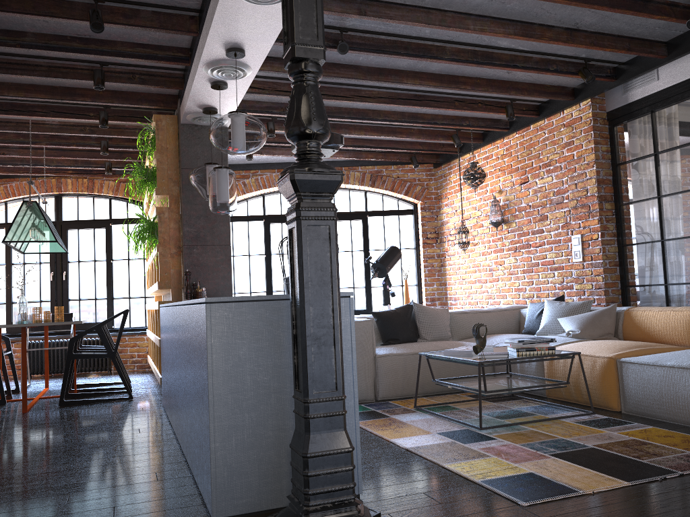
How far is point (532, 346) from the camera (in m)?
3.88
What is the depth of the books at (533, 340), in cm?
387.7
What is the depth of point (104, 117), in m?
5.54
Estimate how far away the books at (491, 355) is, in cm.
375.3
